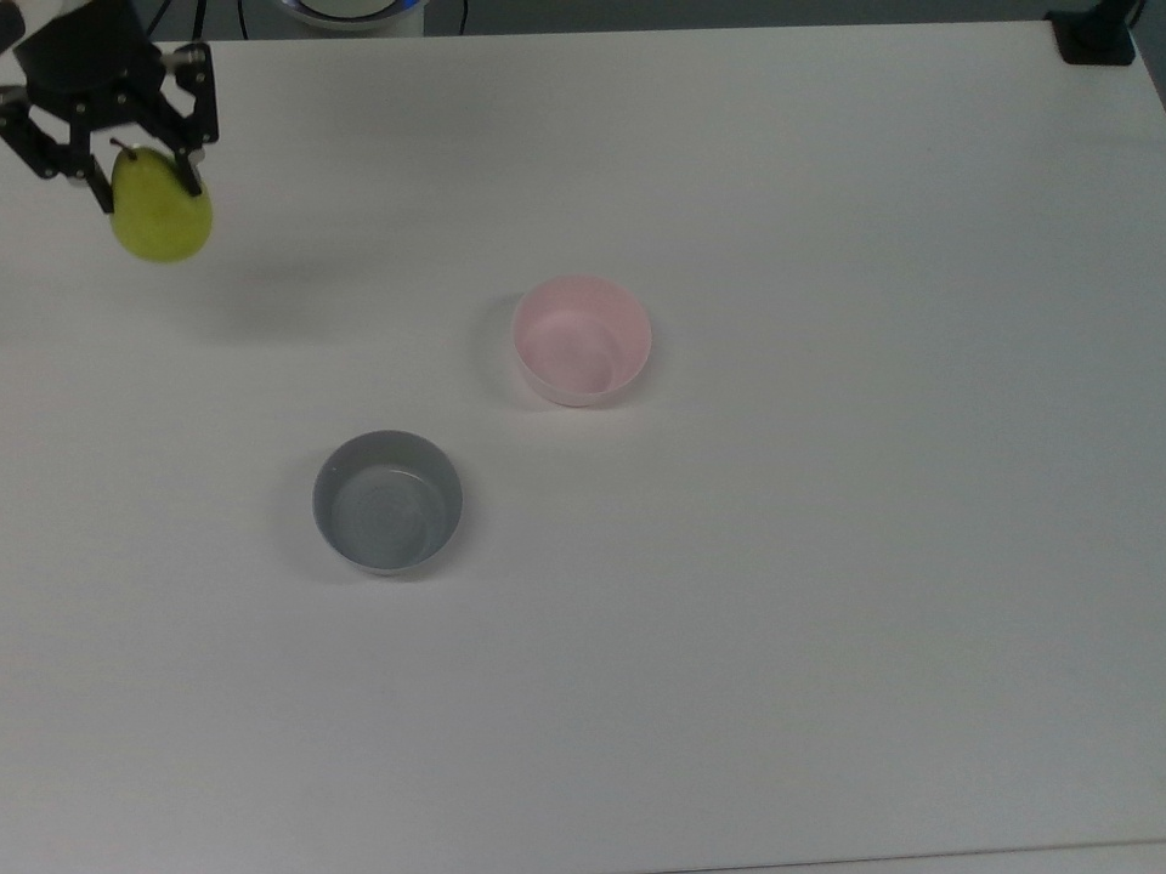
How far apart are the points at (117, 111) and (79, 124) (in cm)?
2.4
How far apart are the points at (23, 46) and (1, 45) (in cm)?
4.7
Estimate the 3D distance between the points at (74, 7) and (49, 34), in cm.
2.0
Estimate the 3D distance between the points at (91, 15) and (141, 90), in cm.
7.5
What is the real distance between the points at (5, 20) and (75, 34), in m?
0.048
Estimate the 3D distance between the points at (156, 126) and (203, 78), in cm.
4.6
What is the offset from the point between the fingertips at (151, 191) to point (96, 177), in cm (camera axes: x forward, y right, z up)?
-2.8, -2.9, 0.2
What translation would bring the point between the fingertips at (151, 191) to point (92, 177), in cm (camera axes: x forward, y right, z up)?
-3.5, -2.9, 0.1
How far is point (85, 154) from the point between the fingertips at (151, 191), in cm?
6.1
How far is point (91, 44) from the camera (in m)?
0.598
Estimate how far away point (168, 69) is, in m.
0.658
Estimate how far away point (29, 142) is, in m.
0.674
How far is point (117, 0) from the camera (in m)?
0.598
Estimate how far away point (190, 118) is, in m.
0.702
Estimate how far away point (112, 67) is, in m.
0.615
